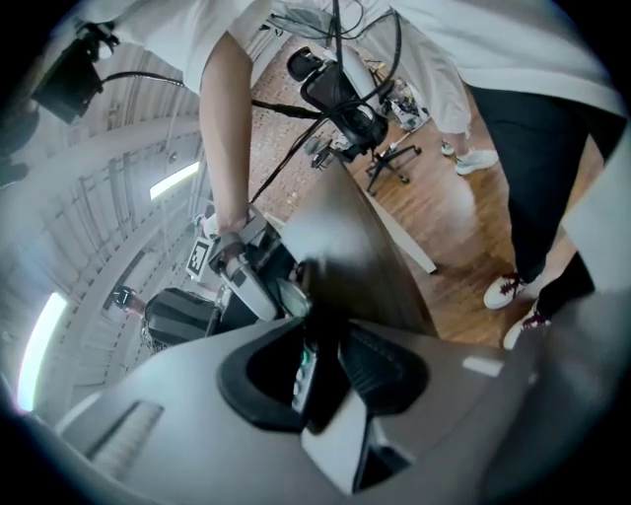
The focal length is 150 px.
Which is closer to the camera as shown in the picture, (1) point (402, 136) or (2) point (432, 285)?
(2) point (432, 285)

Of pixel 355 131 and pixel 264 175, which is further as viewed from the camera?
pixel 264 175

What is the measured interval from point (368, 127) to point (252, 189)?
3270 millimetres

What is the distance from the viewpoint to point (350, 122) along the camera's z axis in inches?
37.46

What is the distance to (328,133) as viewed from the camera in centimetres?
256.1

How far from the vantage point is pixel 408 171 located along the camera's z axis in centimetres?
119.1

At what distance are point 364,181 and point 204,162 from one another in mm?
3530

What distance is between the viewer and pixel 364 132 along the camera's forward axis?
0.95 m

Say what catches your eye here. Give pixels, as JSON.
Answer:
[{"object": "calculator", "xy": [302, 373]}, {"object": "office chair", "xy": [339, 93]}]

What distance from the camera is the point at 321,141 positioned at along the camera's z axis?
2669 mm

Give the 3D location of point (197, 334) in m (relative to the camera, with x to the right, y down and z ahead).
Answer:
(-0.610, 0.424, 0.564)

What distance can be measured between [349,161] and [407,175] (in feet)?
1.85

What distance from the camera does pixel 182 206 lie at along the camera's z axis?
2.92 m

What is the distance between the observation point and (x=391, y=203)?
1246 millimetres

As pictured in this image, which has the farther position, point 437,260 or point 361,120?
point 361,120

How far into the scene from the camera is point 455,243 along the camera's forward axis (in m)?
0.68

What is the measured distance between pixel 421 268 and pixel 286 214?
357.3 cm

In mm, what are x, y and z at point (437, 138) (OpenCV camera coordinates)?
(1114, -1060, 982)
